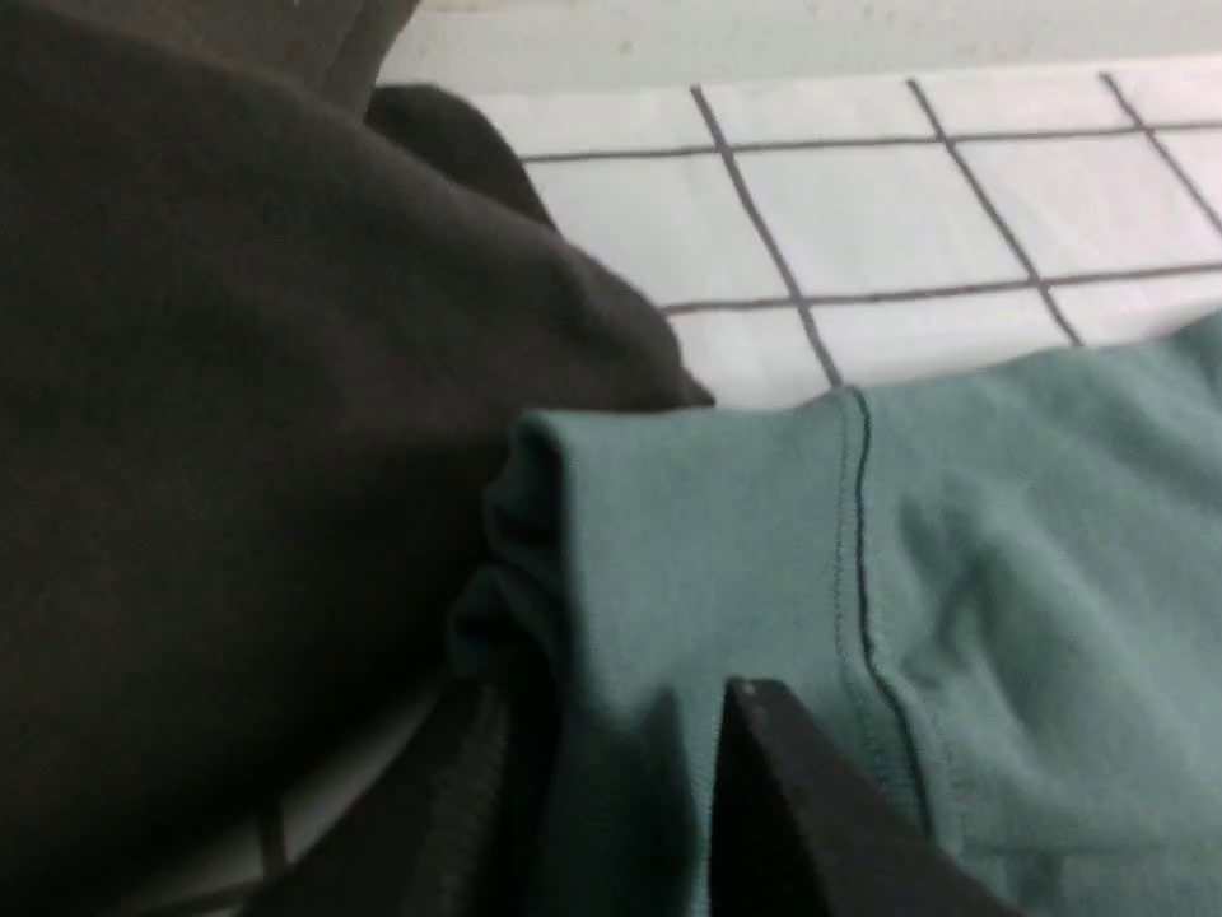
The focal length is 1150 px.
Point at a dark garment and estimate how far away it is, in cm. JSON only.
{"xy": [173, 339], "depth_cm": 12.2}
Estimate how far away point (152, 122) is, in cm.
12.0
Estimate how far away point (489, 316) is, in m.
0.142
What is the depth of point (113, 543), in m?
0.120
